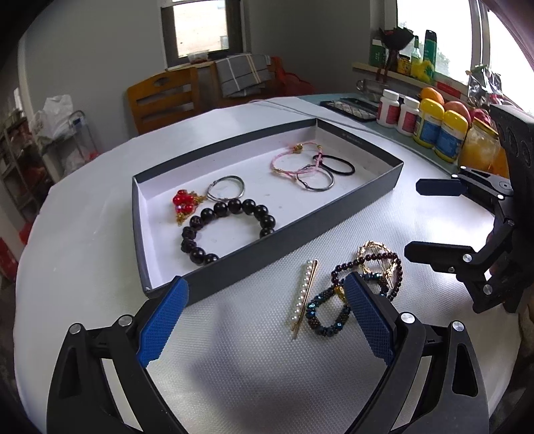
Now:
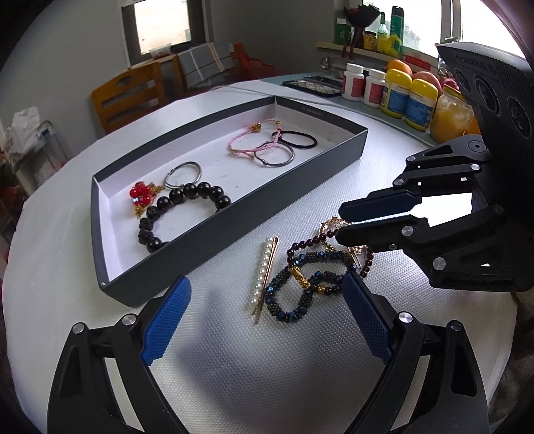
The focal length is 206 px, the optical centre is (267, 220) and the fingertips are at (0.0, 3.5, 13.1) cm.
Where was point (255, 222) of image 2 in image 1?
[297, 244]
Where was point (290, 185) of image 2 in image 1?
[333, 212]
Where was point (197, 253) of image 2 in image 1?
[244, 269]
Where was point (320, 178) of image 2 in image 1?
[358, 206]
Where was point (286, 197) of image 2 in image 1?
[328, 223]
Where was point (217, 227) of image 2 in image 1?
[267, 246]
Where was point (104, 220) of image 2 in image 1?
[143, 222]
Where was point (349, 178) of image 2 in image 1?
[383, 208]
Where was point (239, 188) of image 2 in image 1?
[282, 209]
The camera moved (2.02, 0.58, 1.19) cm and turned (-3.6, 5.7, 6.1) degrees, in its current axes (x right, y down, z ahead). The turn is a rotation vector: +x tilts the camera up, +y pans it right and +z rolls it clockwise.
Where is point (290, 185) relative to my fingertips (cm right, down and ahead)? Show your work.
In image 1: (333, 212)
Lens distortion: too large to triangulate
Depth ≈ 16.3 cm
Right of the camera = (x - centre x) · depth / focal length = (290 - 267) · 16.3 / 206 = 1.8 cm
Down from the camera = (y - centre y) · depth / focal length = (185 - 220) · 16.3 / 206 = -2.8 cm
From the fingertips = (right, down, depth) - fingertips = (1.8, -2.8, 16.3) - (0.0, 3.5, 13.1) = (1.8, -6.3, 3.2) cm
Would closing now pinch that exact spot? no
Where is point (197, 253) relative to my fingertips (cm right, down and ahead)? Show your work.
In image 1: (244, 269)
Lens distortion: too large to triangulate
Depth ≈ 13.6 cm
Right of the camera ≈ -4.8 cm
Down from the camera ≈ 2.3 cm
From the fingertips = (right, down, depth) - fingertips = (-4.8, 2.3, 13.6) - (0.0, 3.5, 13.1) = (-4.8, -1.2, 0.5) cm
Would closing now pinch that exact spot? maybe
